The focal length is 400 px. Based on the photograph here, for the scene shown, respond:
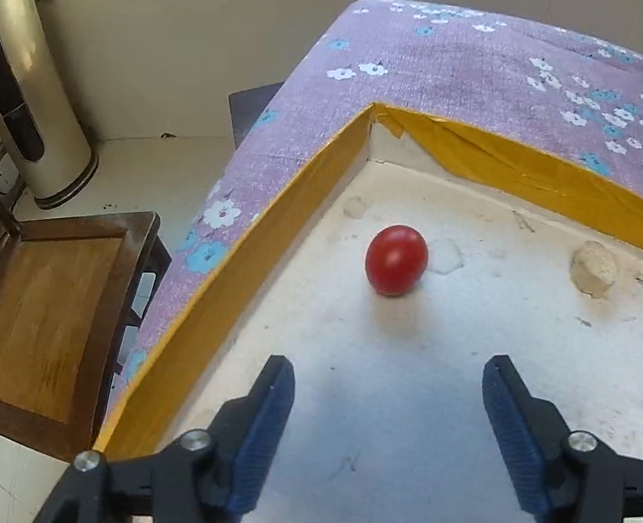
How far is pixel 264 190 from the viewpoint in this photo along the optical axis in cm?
24.3

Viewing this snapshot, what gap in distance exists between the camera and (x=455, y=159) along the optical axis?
0.22 m

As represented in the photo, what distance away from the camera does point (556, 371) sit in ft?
0.52

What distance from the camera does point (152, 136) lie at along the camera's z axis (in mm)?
1638

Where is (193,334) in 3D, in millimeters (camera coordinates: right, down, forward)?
(-51, 28, 149)

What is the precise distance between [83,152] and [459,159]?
177.9 centimetres

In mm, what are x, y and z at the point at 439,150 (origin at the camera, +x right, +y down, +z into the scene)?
(69, -67, 222)

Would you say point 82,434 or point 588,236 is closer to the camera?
point 588,236

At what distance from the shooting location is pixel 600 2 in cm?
75.6

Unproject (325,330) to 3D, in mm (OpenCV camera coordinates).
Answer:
(1, 32, 180)

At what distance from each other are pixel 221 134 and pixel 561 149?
1503mm

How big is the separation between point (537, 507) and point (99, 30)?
178.7 centimetres

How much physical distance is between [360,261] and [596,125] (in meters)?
0.27

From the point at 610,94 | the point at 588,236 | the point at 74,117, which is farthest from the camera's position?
the point at 74,117

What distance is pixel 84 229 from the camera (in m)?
0.65

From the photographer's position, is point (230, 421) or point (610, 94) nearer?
point (230, 421)

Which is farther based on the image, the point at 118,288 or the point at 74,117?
the point at 74,117

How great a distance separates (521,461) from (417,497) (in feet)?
0.25

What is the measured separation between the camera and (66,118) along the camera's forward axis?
1.35m

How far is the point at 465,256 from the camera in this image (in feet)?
0.66

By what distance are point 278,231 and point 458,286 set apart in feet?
0.30

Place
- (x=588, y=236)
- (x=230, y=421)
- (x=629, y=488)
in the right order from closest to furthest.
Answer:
1. (x=629, y=488)
2. (x=230, y=421)
3. (x=588, y=236)

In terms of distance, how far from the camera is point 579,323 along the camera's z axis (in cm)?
17.1
